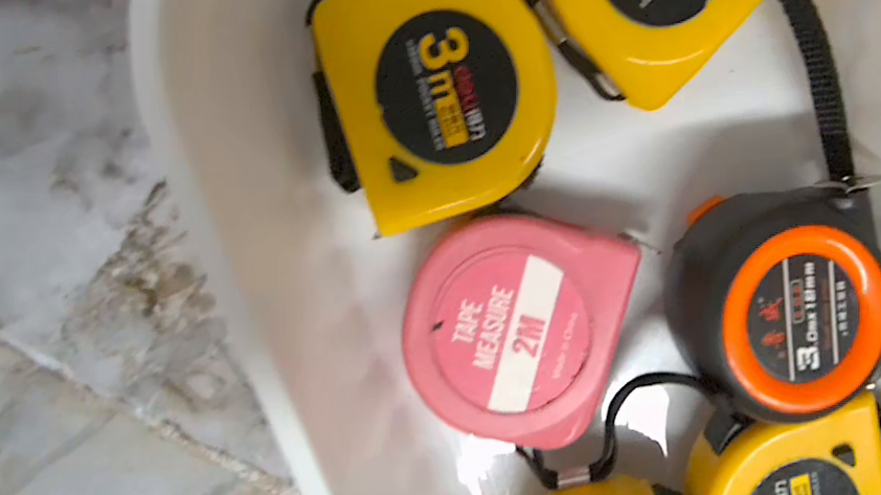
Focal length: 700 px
open gripper how much for the pink tape measure at (519, 295)? -> Roughly 6 centimeters
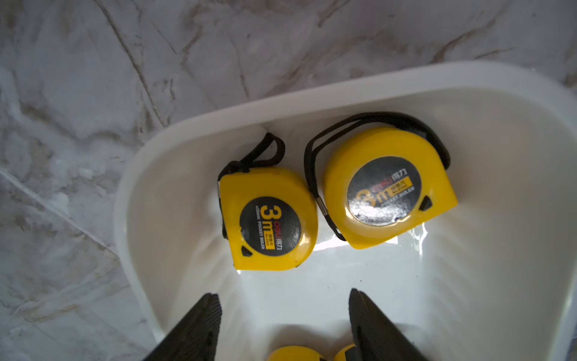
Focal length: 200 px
open gripper how much for the yellow tape measure at (267, 202)? -> Roughly 5 centimeters
